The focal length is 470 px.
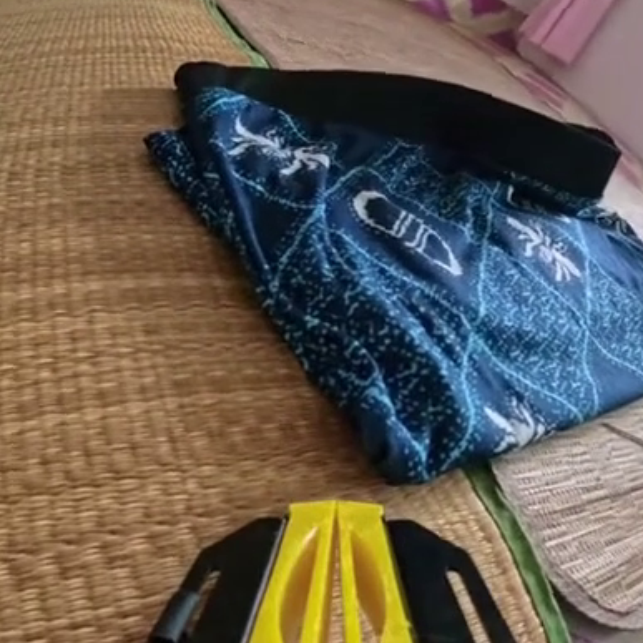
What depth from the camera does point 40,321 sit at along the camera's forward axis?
223 millimetres

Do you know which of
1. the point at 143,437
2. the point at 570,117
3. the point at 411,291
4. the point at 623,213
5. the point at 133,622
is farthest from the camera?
the point at 570,117

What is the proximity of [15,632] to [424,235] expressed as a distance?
35.8cm

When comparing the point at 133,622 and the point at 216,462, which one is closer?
the point at 133,622

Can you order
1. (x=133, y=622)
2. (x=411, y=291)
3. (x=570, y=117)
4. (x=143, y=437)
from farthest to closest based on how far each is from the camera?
(x=570, y=117)
(x=411, y=291)
(x=143, y=437)
(x=133, y=622)

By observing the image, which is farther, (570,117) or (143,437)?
(570,117)

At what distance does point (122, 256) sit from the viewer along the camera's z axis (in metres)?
0.271

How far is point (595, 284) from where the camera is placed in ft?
1.578

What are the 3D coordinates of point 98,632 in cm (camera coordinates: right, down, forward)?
(-8.6, 10.6, 13.4)

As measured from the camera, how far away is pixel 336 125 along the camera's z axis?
465mm

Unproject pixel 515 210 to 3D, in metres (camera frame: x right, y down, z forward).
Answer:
(0.208, -0.134, 0.506)

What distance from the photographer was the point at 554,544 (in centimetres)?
24.6

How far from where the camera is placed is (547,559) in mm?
230

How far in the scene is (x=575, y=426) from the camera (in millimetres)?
342

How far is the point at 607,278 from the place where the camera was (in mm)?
506

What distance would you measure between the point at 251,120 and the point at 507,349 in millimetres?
282

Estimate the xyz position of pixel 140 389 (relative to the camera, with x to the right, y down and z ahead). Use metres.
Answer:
(-0.086, 0.028, 0.215)

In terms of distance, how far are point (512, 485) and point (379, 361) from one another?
11.5 centimetres

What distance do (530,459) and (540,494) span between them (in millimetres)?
27

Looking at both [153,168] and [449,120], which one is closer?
[153,168]

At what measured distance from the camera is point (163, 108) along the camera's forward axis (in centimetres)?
41.3

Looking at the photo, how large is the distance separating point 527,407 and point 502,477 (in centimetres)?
5.9

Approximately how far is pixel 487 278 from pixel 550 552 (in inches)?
8.55
